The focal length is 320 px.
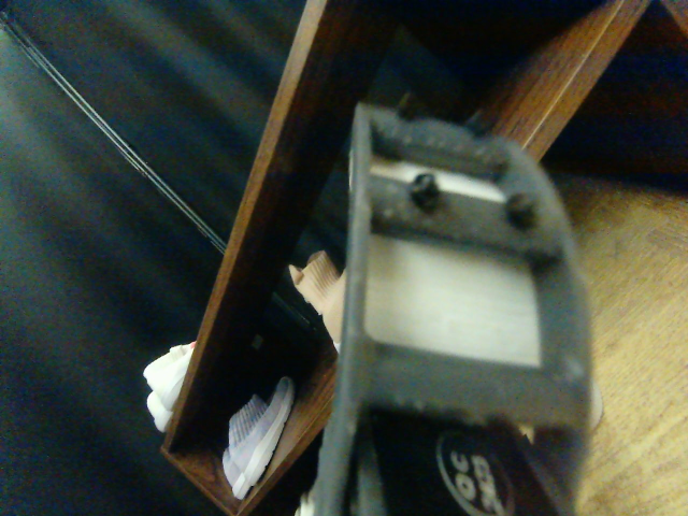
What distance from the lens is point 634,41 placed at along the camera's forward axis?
0.468 feet

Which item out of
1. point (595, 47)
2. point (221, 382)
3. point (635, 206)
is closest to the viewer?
point (595, 47)

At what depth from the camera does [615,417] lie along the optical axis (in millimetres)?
170

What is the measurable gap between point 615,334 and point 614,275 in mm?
41

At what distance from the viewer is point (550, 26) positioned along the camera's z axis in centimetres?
17.7

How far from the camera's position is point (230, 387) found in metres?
0.37

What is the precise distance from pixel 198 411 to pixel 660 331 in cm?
38.1

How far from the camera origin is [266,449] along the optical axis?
0.29 metres

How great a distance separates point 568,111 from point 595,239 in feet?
0.45

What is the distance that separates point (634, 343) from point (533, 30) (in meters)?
0.20

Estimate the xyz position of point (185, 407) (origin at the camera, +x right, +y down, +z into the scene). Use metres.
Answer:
(-0.131, 0.166, 0.305)

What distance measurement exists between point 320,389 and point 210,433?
169mm

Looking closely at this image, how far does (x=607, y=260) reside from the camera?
0.22m

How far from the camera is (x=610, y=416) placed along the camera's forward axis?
17.3 centimetres

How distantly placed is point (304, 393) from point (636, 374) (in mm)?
256

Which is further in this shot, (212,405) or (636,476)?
(212,405)

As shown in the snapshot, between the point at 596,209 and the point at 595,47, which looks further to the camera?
the point at 596,209

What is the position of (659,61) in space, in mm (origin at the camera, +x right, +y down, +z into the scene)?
(163, -85, 142)

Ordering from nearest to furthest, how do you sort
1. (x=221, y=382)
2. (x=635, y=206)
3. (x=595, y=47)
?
1. (x=595, y=47)
2. (x=635, y=206)
3. (x=221, y=382)

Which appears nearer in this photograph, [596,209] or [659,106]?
[659,106]

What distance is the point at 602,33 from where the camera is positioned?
13.7cm

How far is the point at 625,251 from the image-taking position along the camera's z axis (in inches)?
8.22

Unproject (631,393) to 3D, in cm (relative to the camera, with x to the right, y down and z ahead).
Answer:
(17.3, 8.7, 16.9)
